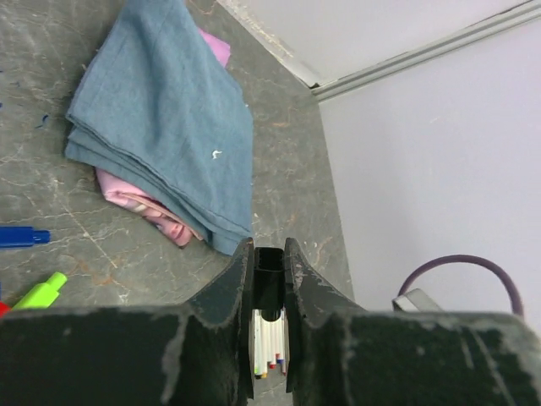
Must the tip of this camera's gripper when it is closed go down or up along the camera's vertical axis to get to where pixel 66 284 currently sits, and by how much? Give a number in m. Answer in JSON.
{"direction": "down", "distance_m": 0.038}

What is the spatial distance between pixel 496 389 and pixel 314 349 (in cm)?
2.4

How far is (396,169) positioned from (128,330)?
82.3 centimetres

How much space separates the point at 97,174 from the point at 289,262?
0.688 ft

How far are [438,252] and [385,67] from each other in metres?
0.461

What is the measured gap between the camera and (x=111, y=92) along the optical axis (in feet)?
0.827

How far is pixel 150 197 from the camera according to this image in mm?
279

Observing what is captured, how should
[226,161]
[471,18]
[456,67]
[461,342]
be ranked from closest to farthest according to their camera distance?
[461,342] < [226,161] < [471,18] < [456,67]

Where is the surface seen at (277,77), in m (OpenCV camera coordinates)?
(0.004, -0.249, 0.656)

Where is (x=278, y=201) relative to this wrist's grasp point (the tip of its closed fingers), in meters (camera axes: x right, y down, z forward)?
(0.007, -0.021, 0.389)

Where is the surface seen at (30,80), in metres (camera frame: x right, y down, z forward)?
(-0.178, -0.088, 0.236)

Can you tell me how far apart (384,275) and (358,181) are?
0.778 feet

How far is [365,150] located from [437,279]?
0.347m

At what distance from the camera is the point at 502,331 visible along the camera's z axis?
34 mm

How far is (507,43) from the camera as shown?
0.700 meters

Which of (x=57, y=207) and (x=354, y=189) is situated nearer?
(x=57, y=207)

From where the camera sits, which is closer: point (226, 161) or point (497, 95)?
point (226, 161)

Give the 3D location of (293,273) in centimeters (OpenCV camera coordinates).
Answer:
(0.5, 2.1, 10.0)

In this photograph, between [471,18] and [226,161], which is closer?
[226,161]

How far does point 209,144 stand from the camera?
1.095 feet

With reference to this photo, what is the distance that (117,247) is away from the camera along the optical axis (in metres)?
0.268

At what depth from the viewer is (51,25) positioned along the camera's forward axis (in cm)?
26.0

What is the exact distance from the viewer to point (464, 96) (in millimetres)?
733

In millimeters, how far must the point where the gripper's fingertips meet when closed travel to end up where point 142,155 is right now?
165

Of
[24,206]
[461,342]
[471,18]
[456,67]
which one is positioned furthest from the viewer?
[456,67]

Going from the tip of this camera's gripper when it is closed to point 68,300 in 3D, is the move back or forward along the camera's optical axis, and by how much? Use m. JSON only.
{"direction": "forward", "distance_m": 0.076}

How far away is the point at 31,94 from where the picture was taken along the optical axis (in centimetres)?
23.5
